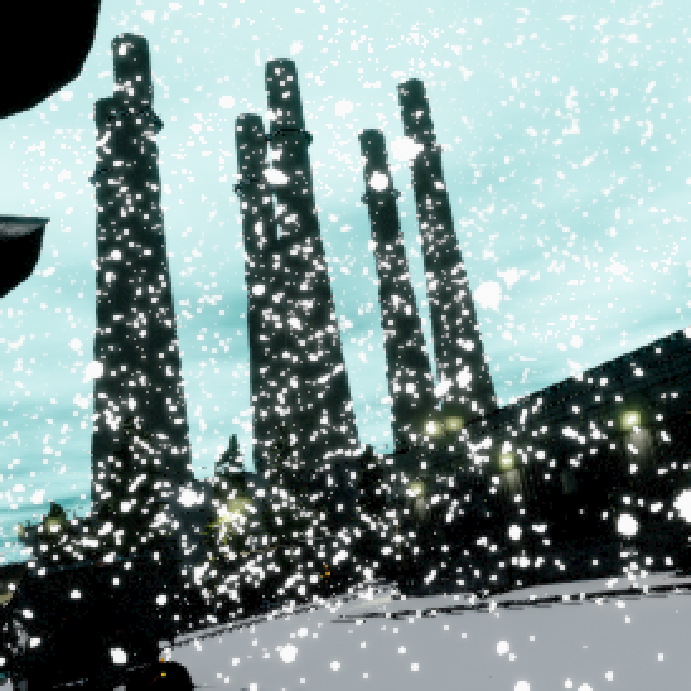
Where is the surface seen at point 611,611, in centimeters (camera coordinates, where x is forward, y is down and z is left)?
(2341, 763, -791)

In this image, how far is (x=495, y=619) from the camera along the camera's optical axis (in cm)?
2869

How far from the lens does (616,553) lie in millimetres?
31338

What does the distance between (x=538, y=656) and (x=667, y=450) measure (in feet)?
41.9

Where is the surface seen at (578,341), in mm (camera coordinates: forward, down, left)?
(6402, -39, -1948)

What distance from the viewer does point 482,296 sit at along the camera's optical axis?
518cm

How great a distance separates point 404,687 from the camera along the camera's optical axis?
18.8 metres

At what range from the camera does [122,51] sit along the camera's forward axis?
513 inches

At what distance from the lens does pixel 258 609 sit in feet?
256

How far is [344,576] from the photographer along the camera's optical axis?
7494 cm

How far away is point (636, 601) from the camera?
2441 cm

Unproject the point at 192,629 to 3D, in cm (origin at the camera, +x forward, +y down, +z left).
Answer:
(6780, 2098, 1044)

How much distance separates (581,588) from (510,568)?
8.11 metres

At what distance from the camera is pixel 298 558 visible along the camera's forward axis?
74.7 metres

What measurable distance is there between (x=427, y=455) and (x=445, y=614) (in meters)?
12.1

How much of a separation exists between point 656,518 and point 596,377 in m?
5.91
